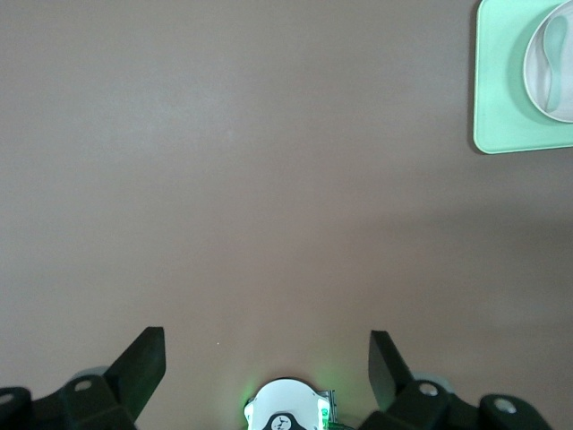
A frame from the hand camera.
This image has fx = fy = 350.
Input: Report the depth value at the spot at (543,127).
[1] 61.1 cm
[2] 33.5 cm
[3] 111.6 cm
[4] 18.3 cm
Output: 1
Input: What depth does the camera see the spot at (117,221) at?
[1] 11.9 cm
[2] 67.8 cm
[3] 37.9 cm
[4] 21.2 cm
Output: 2
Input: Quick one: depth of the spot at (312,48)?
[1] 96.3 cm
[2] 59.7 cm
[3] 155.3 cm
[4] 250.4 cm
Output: 2
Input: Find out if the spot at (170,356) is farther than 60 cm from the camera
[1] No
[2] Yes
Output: 2
